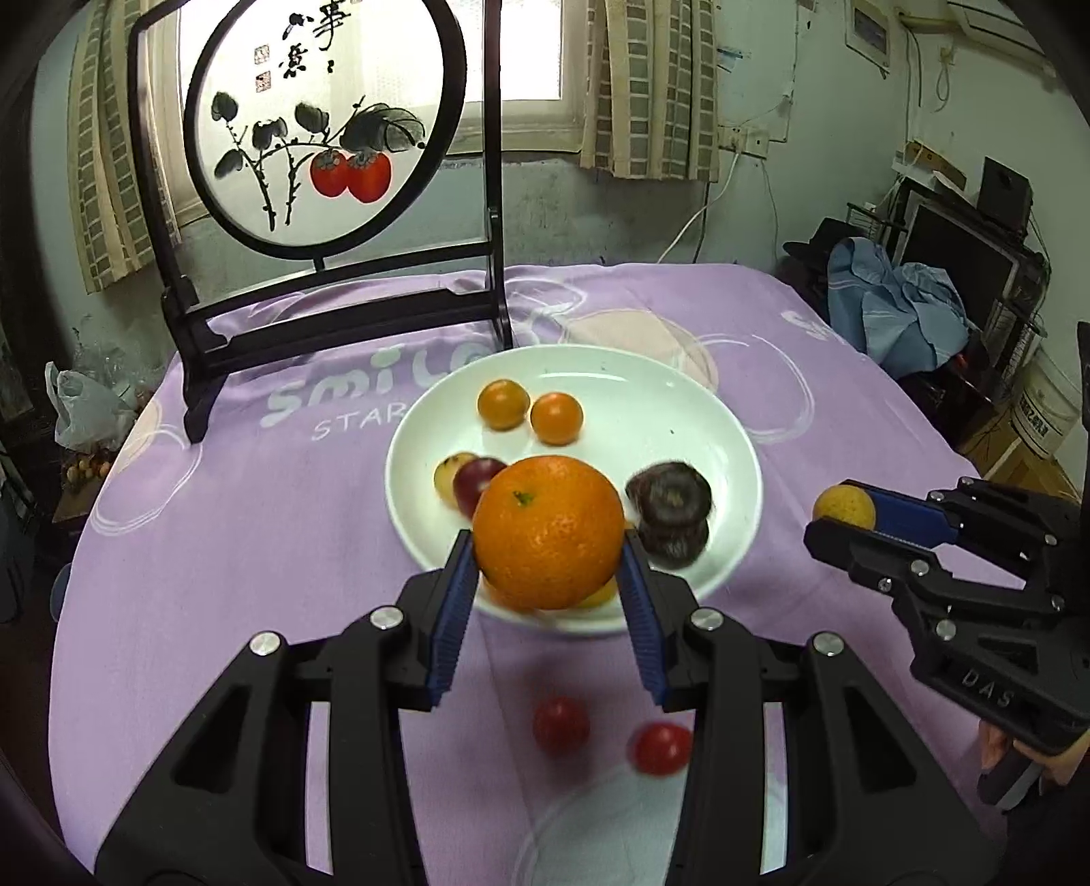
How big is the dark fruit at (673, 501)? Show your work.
True size ≈ 3.9 cm
Endpoints: (655, 464), (686, 527)
Size in the image = √((686 − 655)² + (527 − 464)²) = 70 px
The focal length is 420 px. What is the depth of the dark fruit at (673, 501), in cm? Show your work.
Depth = focal length × true size ÷ size in the image = 420 × 3.9 ÷ 70 = 23.4 cm
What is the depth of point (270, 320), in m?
0.433
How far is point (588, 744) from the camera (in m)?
0.167
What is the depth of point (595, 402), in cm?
34.7
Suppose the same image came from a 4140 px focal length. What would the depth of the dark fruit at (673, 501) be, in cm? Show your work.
Depth = focal length × true size ÷ size in the image = 4140 × 3.9 ÷ 70 = 230.7 cm
